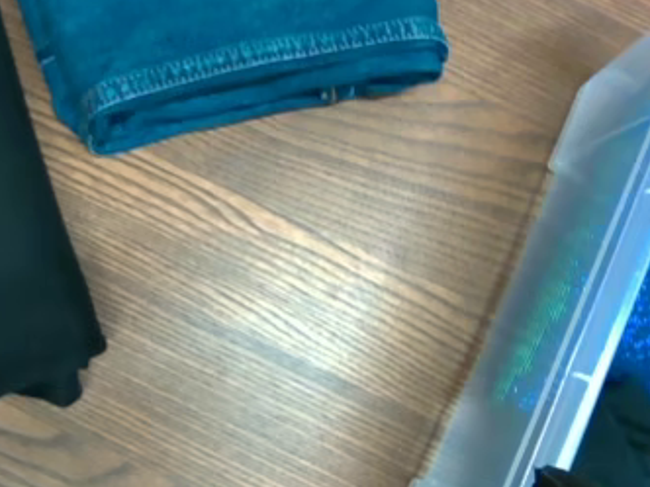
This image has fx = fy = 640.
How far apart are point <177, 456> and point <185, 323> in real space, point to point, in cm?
about 7.3cm

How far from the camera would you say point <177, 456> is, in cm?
about 33.6cm

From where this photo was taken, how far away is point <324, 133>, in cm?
about 38.7cm

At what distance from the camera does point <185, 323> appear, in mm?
about 348mm

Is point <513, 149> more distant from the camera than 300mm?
yes

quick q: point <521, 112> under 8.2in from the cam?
no

